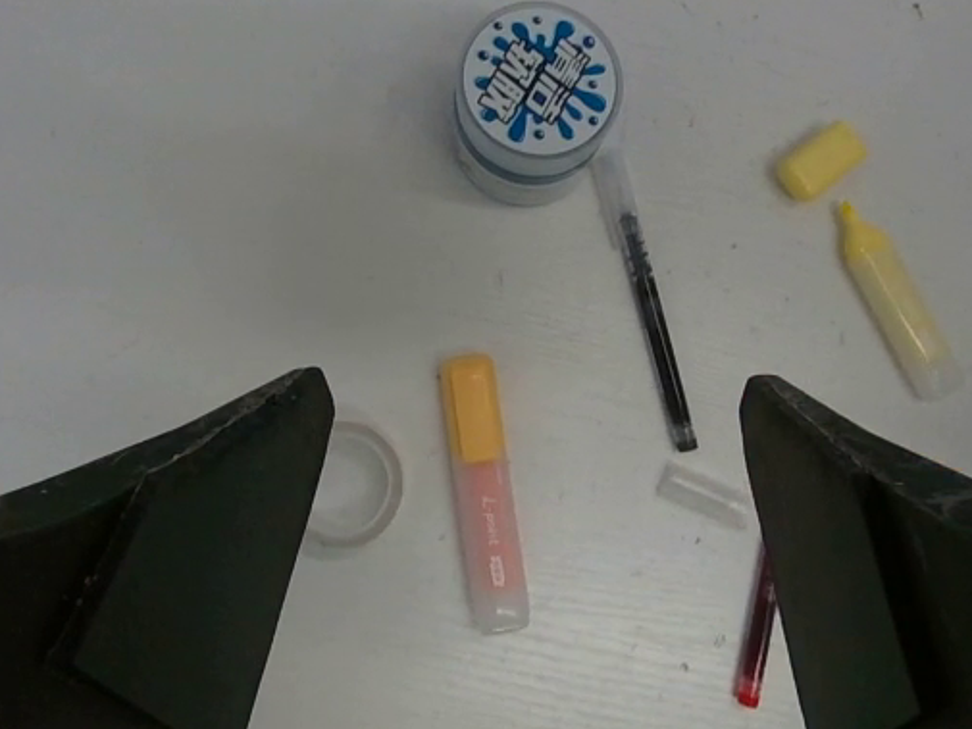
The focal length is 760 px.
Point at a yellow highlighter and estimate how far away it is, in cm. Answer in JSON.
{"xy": [917, 345], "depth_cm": 35.6}
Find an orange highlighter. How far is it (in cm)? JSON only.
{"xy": [468, 376], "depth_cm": 32.3}
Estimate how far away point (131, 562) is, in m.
0.084
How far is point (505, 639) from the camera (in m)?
0.328
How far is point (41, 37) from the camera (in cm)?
33.2
